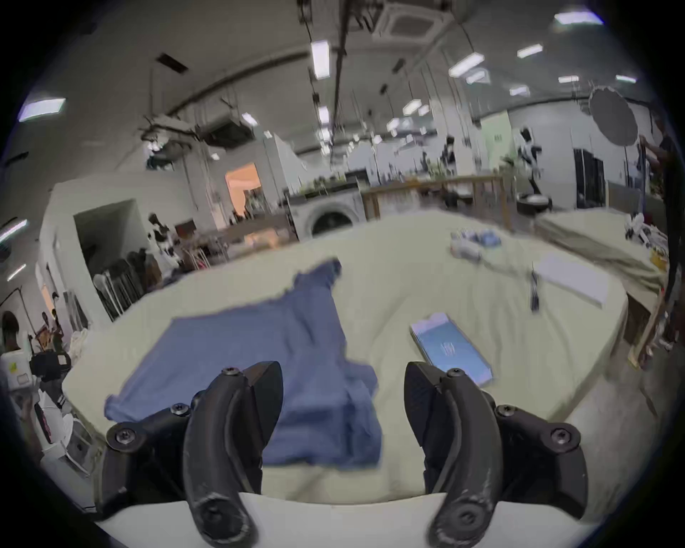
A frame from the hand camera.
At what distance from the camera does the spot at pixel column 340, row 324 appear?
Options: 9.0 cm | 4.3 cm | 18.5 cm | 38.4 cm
38.4 cm
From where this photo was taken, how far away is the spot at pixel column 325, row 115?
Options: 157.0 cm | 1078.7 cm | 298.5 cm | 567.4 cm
567.4 cm
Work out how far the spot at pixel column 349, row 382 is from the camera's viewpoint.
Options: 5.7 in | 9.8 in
9.8 in
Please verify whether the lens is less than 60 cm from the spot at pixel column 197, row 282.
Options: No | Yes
No
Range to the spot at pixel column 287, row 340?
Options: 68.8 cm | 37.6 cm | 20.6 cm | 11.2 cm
37.6 cm
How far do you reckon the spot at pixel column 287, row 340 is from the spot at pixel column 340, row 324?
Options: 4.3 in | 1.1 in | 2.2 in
4.3 in
